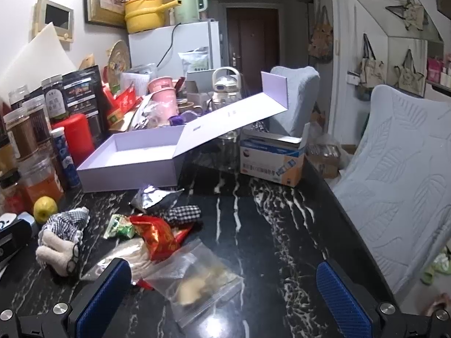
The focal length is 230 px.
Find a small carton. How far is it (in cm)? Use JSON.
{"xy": [272, 157], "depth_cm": 40.0}
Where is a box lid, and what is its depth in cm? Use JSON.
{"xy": [268, 102], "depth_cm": 43.0}
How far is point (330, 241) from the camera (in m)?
0.289
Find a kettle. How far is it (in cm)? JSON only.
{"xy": [227, 86], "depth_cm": 65.1}
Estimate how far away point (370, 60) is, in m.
1.486
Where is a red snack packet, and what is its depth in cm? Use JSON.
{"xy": [154, 230], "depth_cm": 24.7}
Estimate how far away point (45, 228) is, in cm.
24.3
